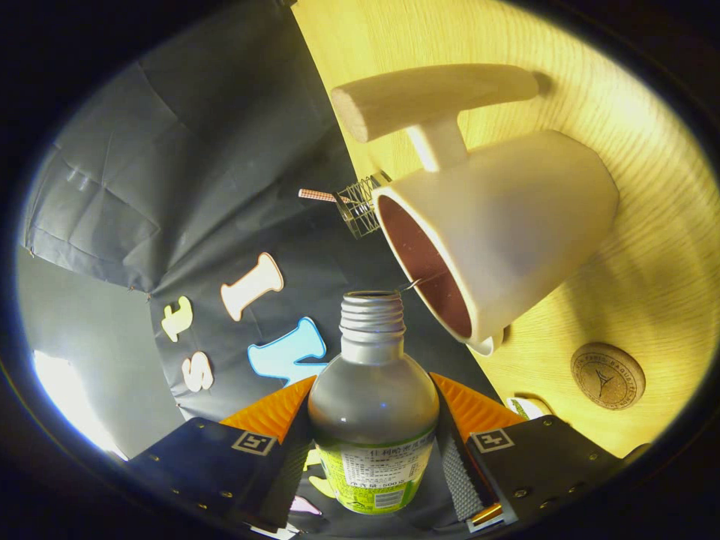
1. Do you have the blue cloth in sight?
nope
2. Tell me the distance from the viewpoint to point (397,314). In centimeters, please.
roughly 10 centimetres
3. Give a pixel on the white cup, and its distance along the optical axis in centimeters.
(494,232), 5 centimetres
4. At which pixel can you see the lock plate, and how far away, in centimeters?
I can't find the lock plate in this picture.
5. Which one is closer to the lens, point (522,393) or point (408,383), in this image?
point (408,383)
